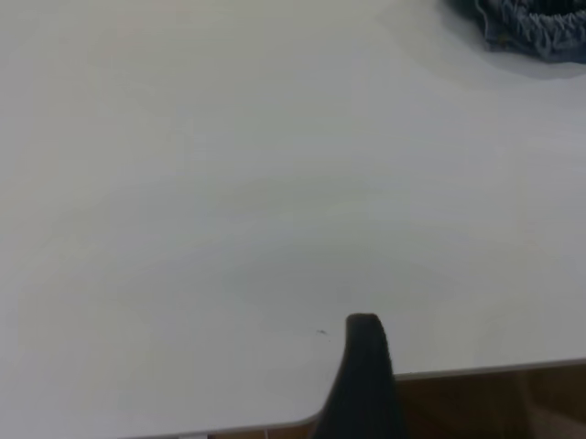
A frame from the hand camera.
### please estimate depth for the spot at (337, 420)
Answer in mm.
85 millimetres

### Could you estimate how far the spot at (383, 412) is from the camera (mm)?
88 millimetres

### What's the z-distance of the spot at (326, 422) from the camera (mm)?
86 millimetres

### Measure how far the spot at (337, 420) and the spot at (372, 381) are from each other. Answer in mm.
13 millimetres

### Camera-to-spot at (343, 400) range (mm)?
92 millimetres

### In this photo, does the spot at (372, 381) lie less than 56 millimetres from the point the shot was taken from? Reply YES or NO.
NO

